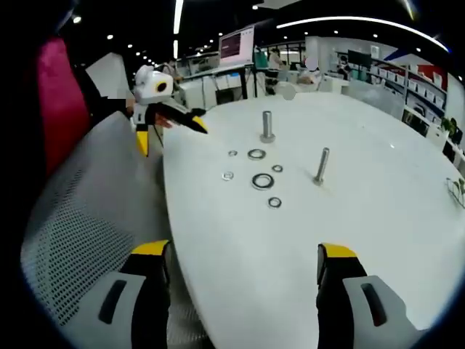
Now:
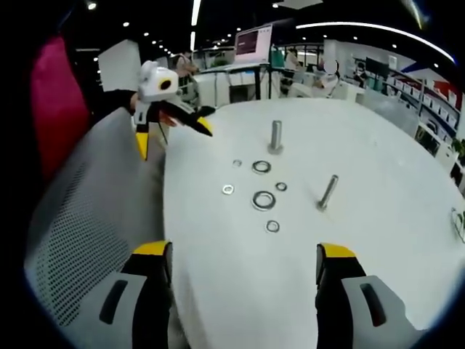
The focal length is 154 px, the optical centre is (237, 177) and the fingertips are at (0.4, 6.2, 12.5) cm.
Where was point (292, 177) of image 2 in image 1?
[287, 160]
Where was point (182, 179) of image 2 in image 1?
[182, 174]
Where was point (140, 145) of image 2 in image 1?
[141, 143]
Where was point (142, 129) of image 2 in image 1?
[142, 128]
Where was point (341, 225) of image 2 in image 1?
[340, 196]
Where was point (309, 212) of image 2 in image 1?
[307, 188]
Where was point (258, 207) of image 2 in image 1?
[258, 187]
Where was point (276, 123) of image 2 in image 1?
[266, 114]
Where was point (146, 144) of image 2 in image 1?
[146, 141]
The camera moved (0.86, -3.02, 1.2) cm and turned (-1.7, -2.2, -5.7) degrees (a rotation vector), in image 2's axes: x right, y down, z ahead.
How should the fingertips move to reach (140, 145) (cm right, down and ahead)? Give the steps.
In image 1: (141, 143)
Lens distortion: too large to triangulate
Depth ≈ 22.2 cm
Right of the camera ≈ -16.6 cm
Down from the camera ≈ -5.5 cm
Offset = (right, down, depth) - fingertips = (-16.6, -5.5, 22.2) - (0.4, 6.2, 12.5) = (-17.0, -11.7, 9.7) cm
Would the fingertips close on that exact spot? no
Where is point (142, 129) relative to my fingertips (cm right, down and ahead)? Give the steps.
In image 1: (142, 128)
Lens distortion: too large to triangulate
Depth ≈ 22.5 cm
Right of the camera ≈ -16.8 cm
Down from the camera ≈ -8.5 cm
Offset = (right, down, depth) - fingertips = (-16.8, -8.5, 22.5) - (0.4, 6.2, 12.5) = (-17.2, -14.7, 10.0) cm
Would the fingertips close on that exact spot? no
